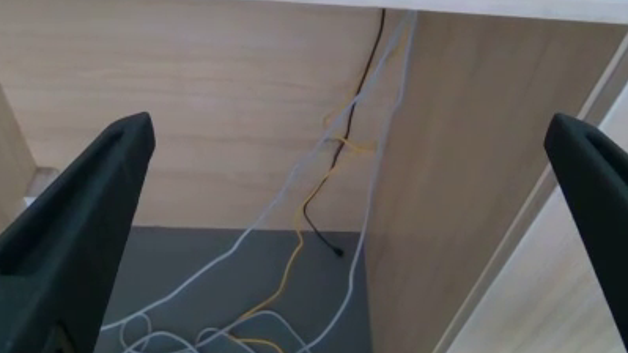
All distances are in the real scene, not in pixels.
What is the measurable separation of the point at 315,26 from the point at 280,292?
1.984 feet

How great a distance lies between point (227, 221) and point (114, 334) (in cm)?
34.0

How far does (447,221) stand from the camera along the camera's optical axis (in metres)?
0.673

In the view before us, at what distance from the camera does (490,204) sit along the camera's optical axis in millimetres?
545

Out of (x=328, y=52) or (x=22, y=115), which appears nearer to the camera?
(x=328, y=52)

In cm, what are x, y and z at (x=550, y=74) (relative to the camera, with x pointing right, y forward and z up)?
(19.8, 43.2, 8.5)

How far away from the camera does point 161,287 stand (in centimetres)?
115.1

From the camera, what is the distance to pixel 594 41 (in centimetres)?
37.3

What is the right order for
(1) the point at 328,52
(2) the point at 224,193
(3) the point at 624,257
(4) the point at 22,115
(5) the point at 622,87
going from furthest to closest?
(2) the point at 224,193
(4) the point at 22,115
(1) the point at 328,52
(5) the point at 622,87
(3) the point at 624,257

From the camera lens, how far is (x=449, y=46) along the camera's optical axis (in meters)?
0.670

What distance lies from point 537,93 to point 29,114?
3.030ft

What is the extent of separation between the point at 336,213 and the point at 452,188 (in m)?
0.571

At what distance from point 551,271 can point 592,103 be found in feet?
0.698

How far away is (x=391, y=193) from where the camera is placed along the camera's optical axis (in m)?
0.969

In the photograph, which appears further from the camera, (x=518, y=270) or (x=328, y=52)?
(x=328, y=52)

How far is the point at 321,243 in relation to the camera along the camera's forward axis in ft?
4.063

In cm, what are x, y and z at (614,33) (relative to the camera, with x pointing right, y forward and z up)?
(20.6, 35.0, 9.8)

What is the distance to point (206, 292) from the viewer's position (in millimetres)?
1151

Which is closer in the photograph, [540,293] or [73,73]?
[540,293]

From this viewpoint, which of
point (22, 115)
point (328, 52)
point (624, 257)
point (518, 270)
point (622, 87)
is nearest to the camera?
point (624, 257)

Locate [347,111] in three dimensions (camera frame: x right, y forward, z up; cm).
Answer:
(5.8, 97.2, 12.2)

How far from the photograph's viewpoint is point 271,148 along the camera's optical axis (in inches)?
41.57

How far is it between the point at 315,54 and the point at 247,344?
616 mm
